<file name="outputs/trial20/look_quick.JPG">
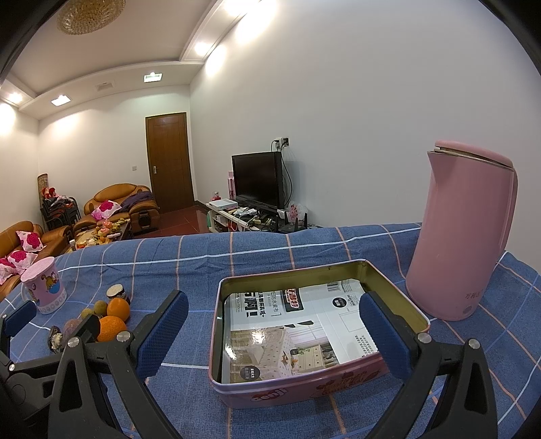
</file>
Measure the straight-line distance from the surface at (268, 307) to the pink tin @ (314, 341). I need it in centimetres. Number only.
7.8
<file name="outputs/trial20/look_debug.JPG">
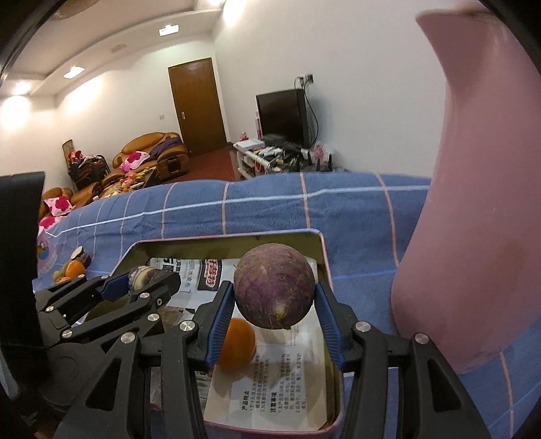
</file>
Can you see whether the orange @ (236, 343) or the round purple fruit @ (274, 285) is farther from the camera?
orange
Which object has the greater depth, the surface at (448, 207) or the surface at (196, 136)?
surface at (196, 136)
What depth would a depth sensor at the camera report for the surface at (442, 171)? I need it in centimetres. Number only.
8.7
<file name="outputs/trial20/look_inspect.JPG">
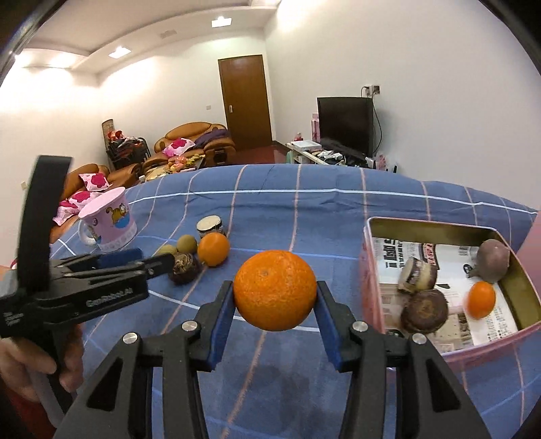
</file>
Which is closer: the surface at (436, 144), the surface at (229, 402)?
surface at (229, 402)
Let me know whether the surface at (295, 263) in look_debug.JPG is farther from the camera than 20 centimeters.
No.
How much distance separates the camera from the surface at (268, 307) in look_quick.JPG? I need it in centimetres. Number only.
25.7
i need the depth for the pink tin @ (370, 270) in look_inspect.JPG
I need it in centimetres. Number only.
14.9
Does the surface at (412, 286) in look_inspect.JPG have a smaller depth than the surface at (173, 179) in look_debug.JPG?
Yes.
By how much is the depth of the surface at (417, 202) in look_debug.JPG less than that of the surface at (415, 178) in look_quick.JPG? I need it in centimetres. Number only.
63.8
